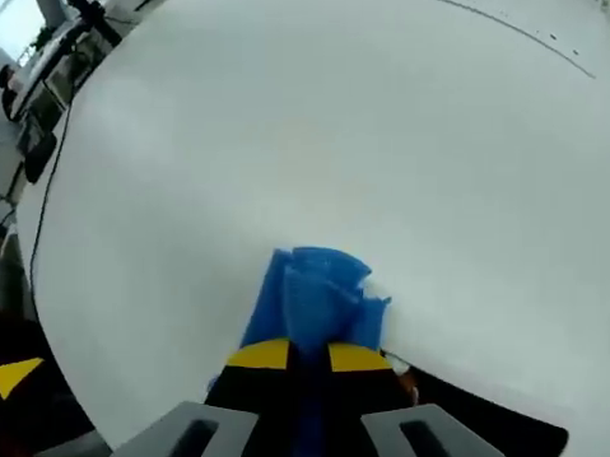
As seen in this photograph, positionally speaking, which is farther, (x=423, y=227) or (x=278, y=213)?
(x=278, y=213)

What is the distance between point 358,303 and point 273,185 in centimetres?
9.4

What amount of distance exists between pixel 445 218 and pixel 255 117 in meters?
0.149

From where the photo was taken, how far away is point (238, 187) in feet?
0.566

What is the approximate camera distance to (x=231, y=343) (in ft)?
0.474

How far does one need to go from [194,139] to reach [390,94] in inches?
6.13

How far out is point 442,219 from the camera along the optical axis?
0.453 ft

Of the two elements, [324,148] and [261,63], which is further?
[261,63]

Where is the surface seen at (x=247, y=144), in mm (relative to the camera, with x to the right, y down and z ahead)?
(-41, -60, 181)

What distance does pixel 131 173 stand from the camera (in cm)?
20.5

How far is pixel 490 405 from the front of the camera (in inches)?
3.79

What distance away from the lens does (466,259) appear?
0.129 metres

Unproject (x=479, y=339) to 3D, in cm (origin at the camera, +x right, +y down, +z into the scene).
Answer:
(9.5, 6.1, 11.5)

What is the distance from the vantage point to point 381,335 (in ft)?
0.422

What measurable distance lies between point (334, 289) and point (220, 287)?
3.26 inches

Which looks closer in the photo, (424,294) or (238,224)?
(424,294)

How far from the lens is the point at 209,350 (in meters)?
0.146
